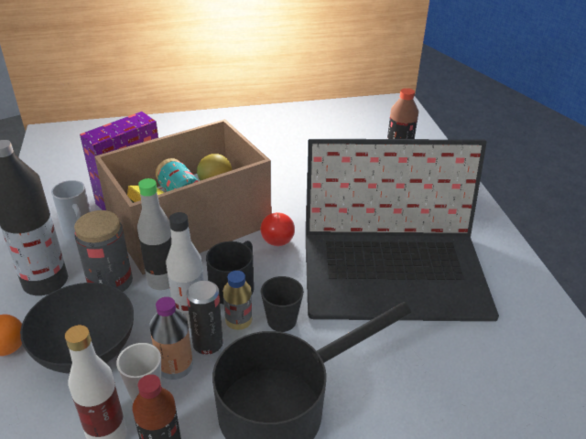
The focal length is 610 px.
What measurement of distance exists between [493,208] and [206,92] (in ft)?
2.736

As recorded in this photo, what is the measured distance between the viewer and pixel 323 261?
1236 millimetres

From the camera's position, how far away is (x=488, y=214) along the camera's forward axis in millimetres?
1386

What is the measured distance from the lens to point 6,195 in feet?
3.332

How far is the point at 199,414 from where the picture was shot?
0.965 m

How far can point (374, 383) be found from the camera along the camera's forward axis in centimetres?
101.9

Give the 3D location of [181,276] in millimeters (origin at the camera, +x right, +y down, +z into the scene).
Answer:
(-187, 96, 1025)

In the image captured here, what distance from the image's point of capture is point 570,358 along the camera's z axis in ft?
3.514

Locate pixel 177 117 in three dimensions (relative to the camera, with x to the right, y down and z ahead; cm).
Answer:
(-32.5, -28.6, 171.2)

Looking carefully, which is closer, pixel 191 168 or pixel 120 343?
pixel 120 343

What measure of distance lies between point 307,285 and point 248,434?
1.211 feet

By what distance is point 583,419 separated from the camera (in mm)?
976

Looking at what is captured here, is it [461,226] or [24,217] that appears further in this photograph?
[461,226]

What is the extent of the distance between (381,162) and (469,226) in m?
0.241

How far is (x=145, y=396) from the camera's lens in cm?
81.2

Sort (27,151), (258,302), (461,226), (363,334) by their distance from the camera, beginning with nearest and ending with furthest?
(363,334)
(258,302)
(461,226)
(27,151)

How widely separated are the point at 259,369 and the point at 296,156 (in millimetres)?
676
